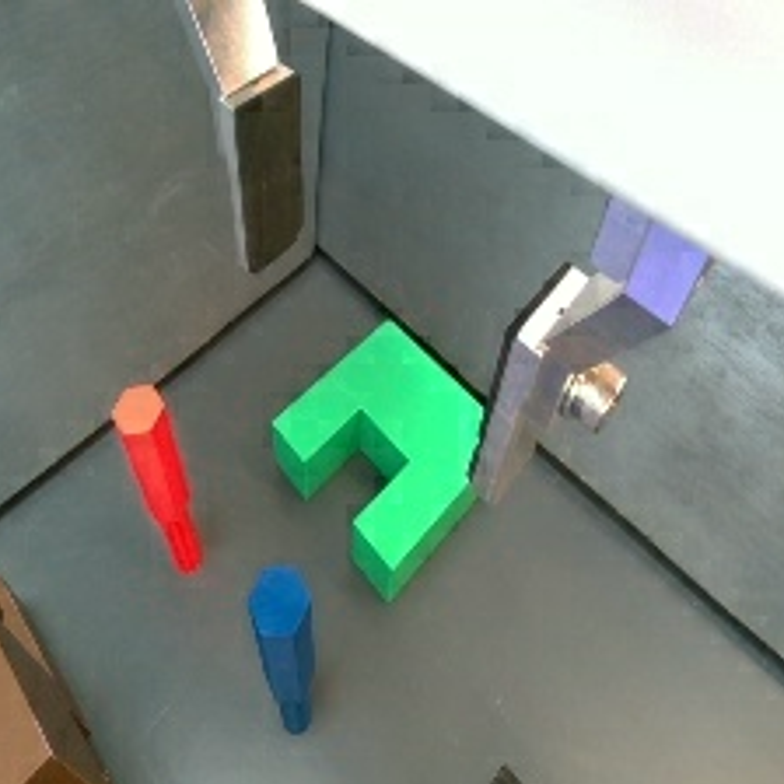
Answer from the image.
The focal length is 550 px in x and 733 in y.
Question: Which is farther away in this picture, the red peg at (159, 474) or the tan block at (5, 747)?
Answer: The red peg

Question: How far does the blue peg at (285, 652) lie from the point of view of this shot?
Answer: 20.0 cm

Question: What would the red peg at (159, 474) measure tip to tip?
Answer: 9.9 cm

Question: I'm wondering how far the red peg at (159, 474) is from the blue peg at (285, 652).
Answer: 9.2 cm

